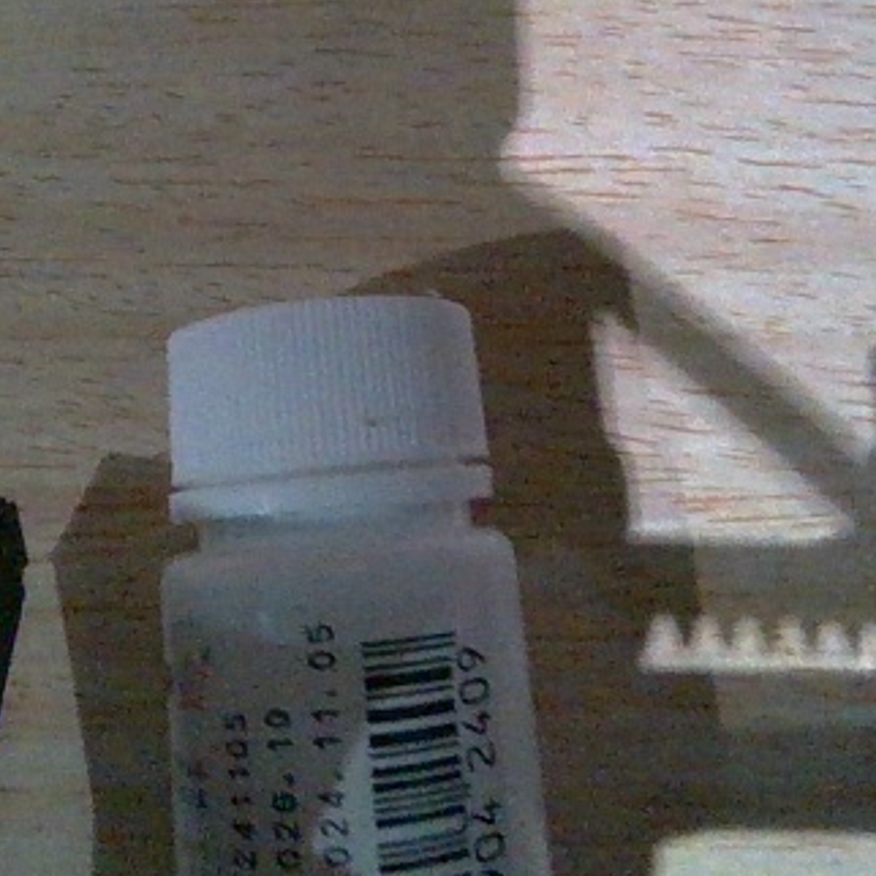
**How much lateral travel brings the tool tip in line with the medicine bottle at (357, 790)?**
left by 0.8 cm

